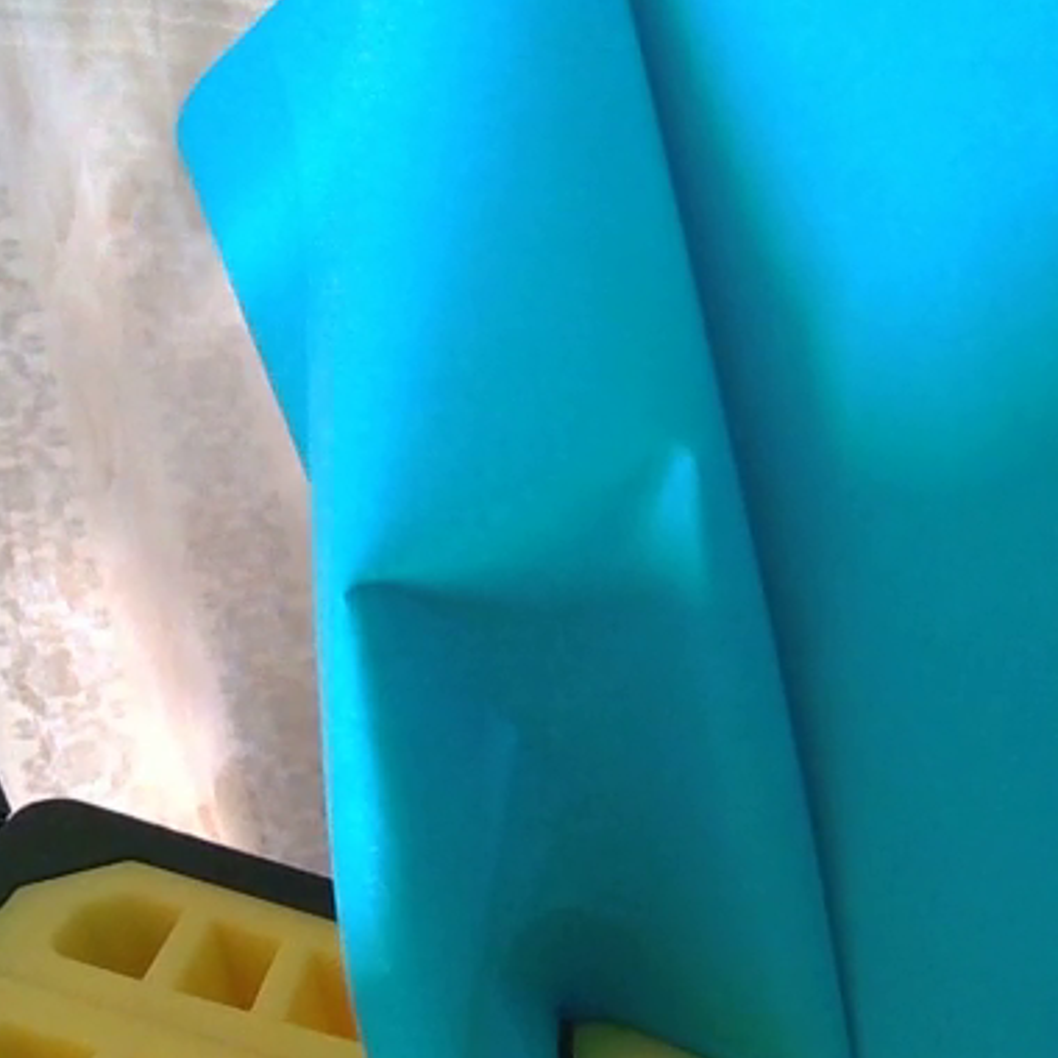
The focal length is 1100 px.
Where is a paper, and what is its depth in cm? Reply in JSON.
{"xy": [502, 825], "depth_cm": 6.9}
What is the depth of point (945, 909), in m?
0.065
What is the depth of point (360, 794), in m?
0.062
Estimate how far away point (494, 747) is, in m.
0.067
